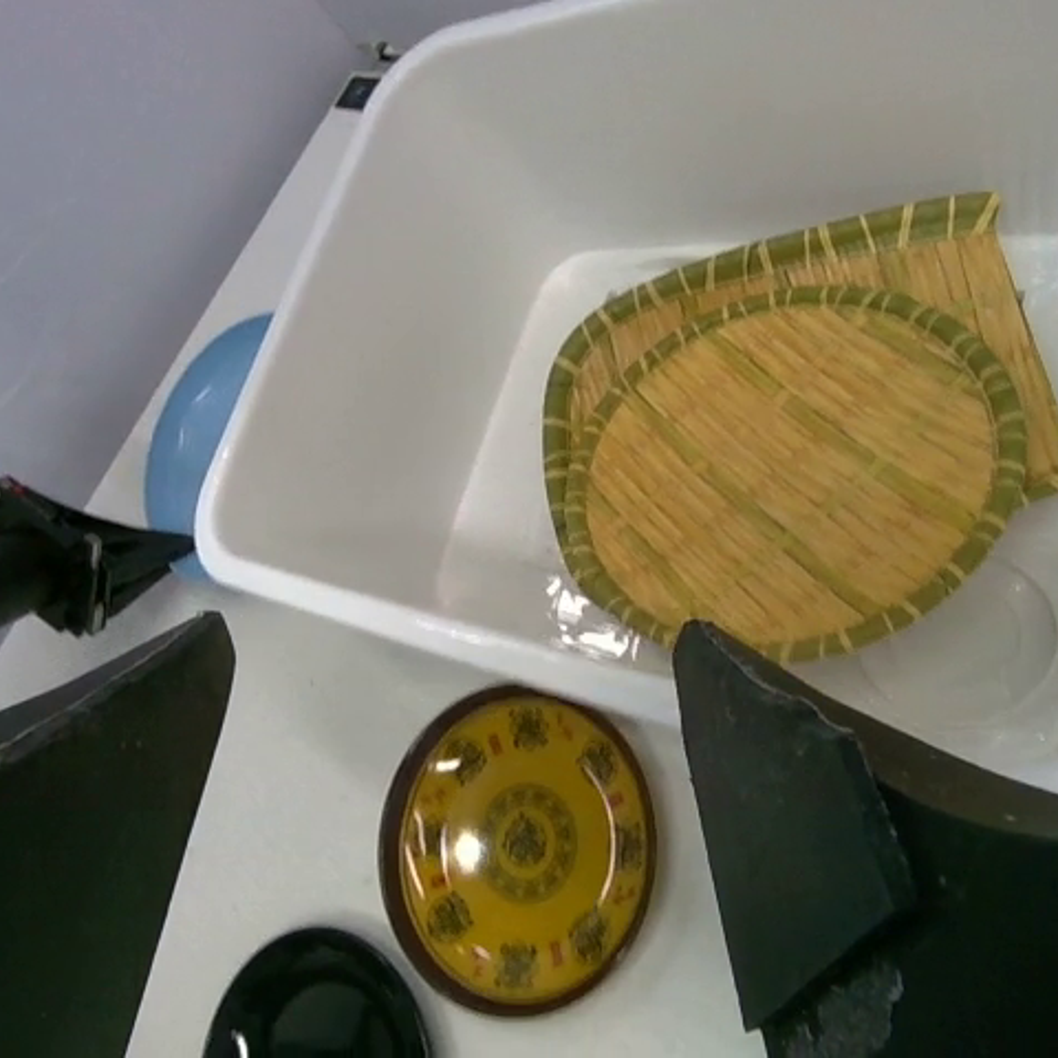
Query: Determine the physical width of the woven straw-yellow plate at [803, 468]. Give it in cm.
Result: Roughly 18.6 cm
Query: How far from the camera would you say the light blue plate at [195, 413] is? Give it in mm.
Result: Roughly 675 mm
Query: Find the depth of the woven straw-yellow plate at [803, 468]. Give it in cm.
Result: Roughly 35.6 cm
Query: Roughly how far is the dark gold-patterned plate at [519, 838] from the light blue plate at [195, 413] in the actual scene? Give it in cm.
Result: Roughly 43.1 cm
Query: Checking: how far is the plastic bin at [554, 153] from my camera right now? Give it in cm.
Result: Roughly 43.7 cm
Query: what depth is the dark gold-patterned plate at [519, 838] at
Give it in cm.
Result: Roughly 41.9 cm
